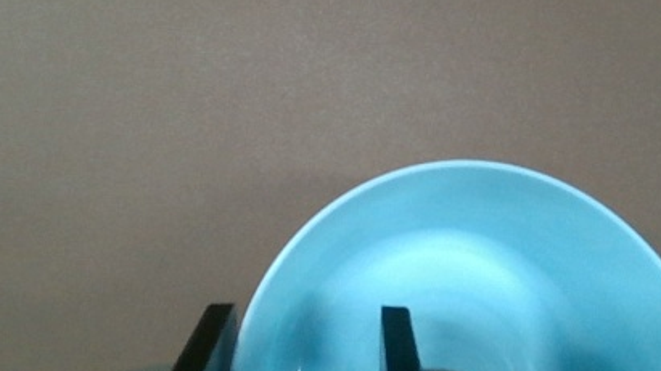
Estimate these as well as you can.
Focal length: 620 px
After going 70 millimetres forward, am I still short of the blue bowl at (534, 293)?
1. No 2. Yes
1

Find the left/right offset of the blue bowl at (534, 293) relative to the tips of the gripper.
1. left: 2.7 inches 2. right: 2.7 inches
2

